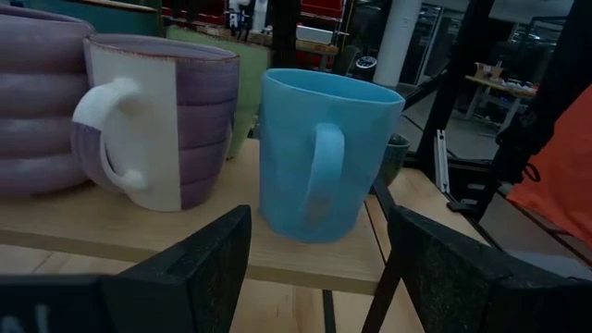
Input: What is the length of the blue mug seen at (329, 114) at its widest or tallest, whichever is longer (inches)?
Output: 4.8
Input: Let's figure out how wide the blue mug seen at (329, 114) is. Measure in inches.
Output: 2.9
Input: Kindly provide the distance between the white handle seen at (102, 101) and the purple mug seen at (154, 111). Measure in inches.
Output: 1.0
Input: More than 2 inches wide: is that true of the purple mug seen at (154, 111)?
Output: Yes
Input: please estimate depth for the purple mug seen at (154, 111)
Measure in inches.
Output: 6.2
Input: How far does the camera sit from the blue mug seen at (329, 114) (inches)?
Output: 5.9
